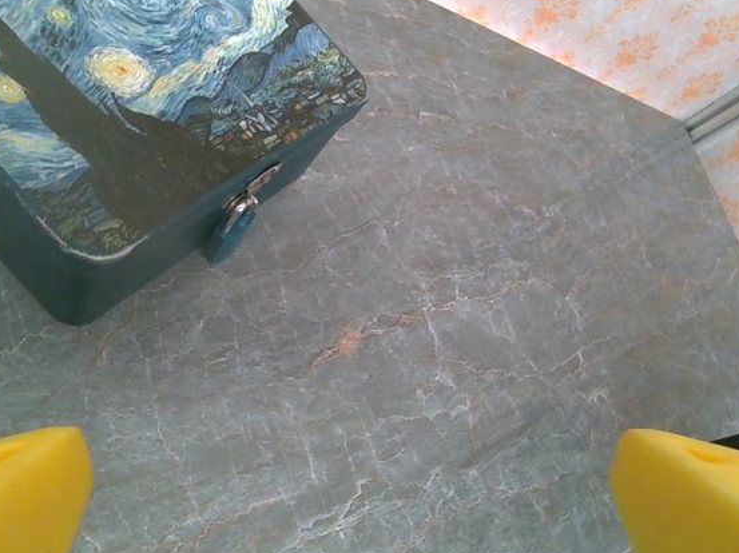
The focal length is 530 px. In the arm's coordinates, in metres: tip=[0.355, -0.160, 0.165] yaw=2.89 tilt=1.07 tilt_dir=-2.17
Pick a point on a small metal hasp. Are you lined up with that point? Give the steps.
Small metal hasp: pixel (255, 185)
Spot straight below the gripper: (151, 512)
Offset right in the image ≈ 0.008 m
Offset up in the image ≈ 0.125 m
Image right, in the arm's axes = (cos(yaw), sin(yaw)) = (cos(2.89), sin(2.89)) = (-0.969, 0.249)
Image up, in the arm's axes = (-sin(yaw), cos(yaw)) = (-0.249, -0.969)
Move = offset right × image right + offset up × image up = 0.008 × (-0.969, 0.249) + 0.125 × (-0.249, -0.969) = (-0.039, -0.119) m
Goal = tip + move = (0.355, -0.160) + (-0.039, -0.119) = (0.316, -0.279) m
Length of the move = √((-0.039)² + (-0.119)²) = 0.125 m
Lined up (within 0.02 m)? 0.125 ≥ 0.02, so no
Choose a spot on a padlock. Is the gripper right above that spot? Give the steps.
Padlock: pixel (239, 222)
Spot straight below the gripper: (151, 512)
Offset right in the image ≈ 0.012 m
Offset up in the image ≈ 0.126 m
Image right, in the arm's axes = (cos(yaw), sin(yaw)) = (cos(2.89), sin(2.89)) = (-0.969, 0.249)
Image up, in the arm's axes = (-sin(yaw), cos(yaw)) = (-0.249, -0.969)
Move = offset right × image right + offset up × image up = 0.012 × (-0.969, 0.249) + 0.126 × (-0.249, -0.969) = (-0.043, -0.119) m
Goal = tip + move = (0.355, -0.160) + (-0.043, -0.119) = (0.312, -0.279) m
Length of the move = √((-0.043)² + (-0.119)²) = 0.127 m
Lined up (within 0.02 m)? 0.127 ≥ 0.02, so no
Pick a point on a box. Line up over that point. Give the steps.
Box: pixel (123, 71)
Spot straight below the gripper: (151, 512)
Offset right in the image ≈ -0.055 m
Offset up in the image ≈ 0.145 m
Image right, in the arm's axes = (cos(yaw), sin(yaw)) = (cos(2.89), sin(2.89)) = (-0.969, 0.249)
Image up, in the arm's axes = (-sin(yaw), cos(yaw)) = (-0.249, -0.969)
Move = offset right × image right + offset up × image up = -0.055 × (-0.969, 0.249) + 0.145 × (-0.249, -0.969) = (0.017, -0.154) m
Goal = tip + move = (0.355, -0.160) + (0.017, -0.154) = (0.372, -0.314) m
Length of the move = √(0.017² + (-0.154)²) = 0.155 m
Lined up before the move (within 0.02 m)? 0.155 ≥ 0.02, so no
